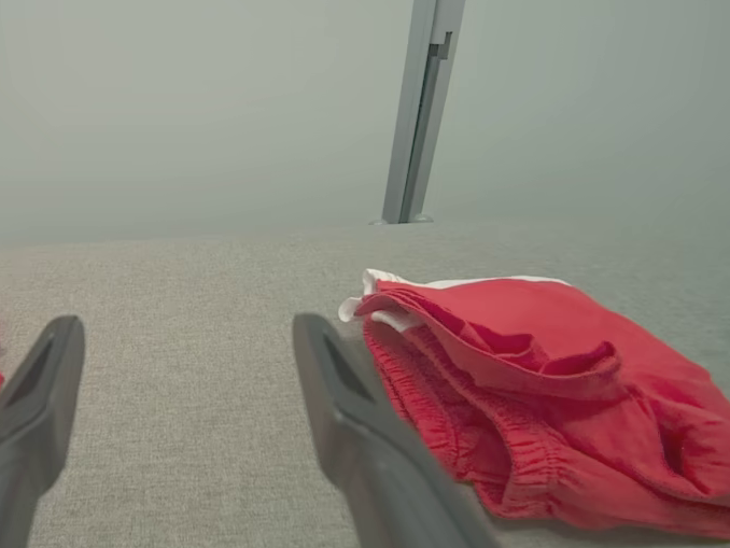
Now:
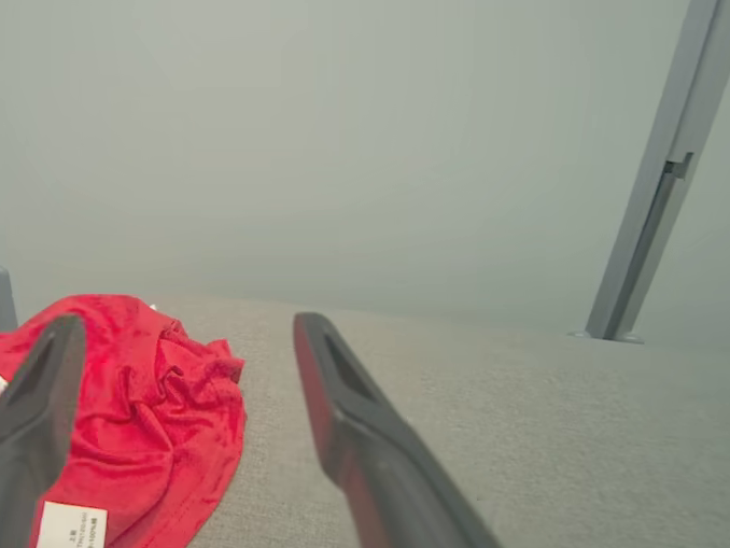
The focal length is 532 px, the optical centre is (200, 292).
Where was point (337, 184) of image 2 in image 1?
[126, 106]
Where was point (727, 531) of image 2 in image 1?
hidden
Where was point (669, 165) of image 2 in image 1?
[432, 48]
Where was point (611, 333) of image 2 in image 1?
[404, 216]
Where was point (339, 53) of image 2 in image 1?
out of view
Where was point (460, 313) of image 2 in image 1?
[271, 221]
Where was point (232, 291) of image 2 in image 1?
[42, 238]
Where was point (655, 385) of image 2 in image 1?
[419, 260]
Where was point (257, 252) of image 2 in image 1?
[60, 192]
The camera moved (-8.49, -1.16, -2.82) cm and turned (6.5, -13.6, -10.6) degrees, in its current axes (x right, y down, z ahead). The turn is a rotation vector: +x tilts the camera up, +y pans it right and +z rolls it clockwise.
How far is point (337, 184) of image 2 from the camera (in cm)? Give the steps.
Match in image 1: (126, 106)
Lens distortion: small
Corrected for the turn = (126, 106) rotated by (-6.5, 13.6, 10.6) degrees = (282, 172)
Shift in x = 282 - 337 = -55 px
Pixels from centre = 282 - 200 = 82 px
Depth = (focal length * move right - pixels from centre * move ahead) / shift = (532 * (-8.49) - 82 * (-2.82)) / (-55) = (-4516.68 - (-231.24)) / (-55) = -4285.44 / (-55) = 77.9 cm
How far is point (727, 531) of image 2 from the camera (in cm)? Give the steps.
Match in image 1: hidden, so can't triangulate
Depth ~ 27.2 cm
